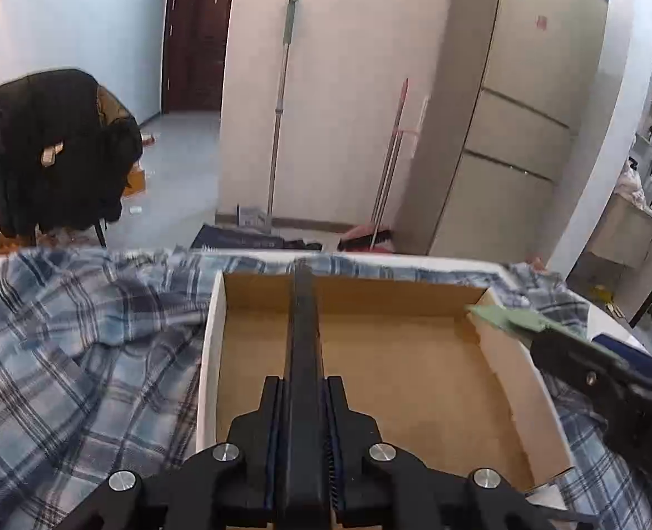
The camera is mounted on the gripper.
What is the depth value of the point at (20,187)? 883 millimetres
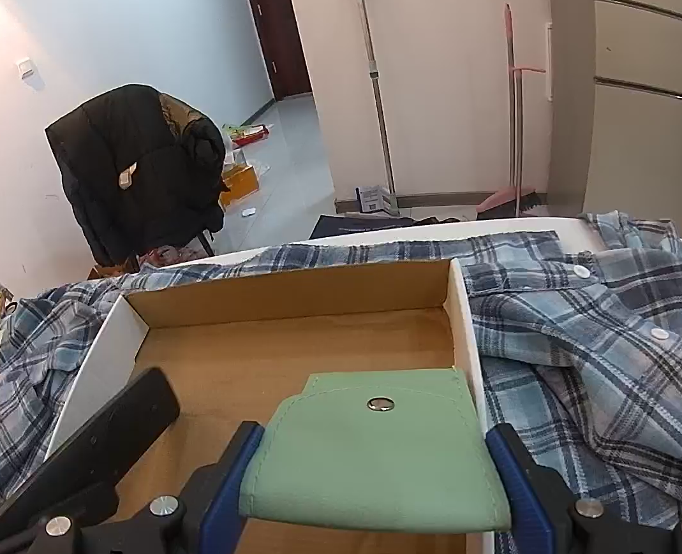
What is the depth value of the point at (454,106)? 1391 millimetres
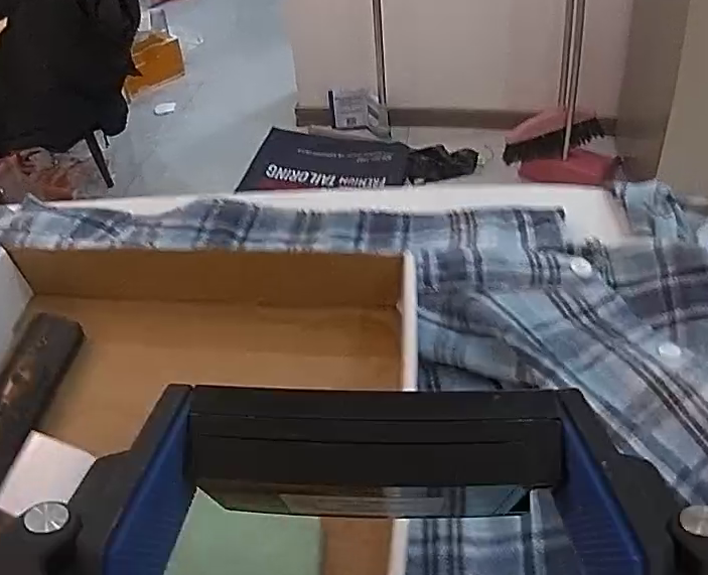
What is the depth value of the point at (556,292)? 315 millimetres
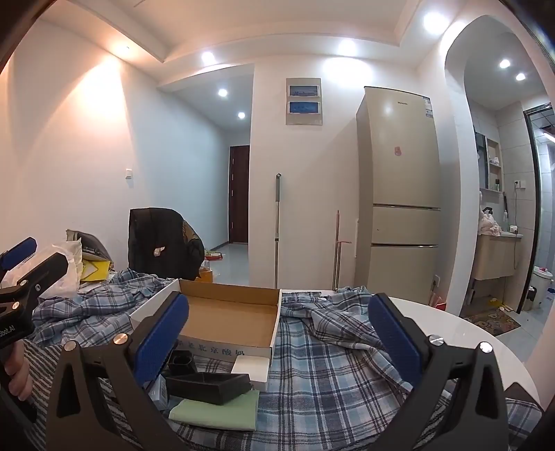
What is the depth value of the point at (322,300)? 438 millimetres
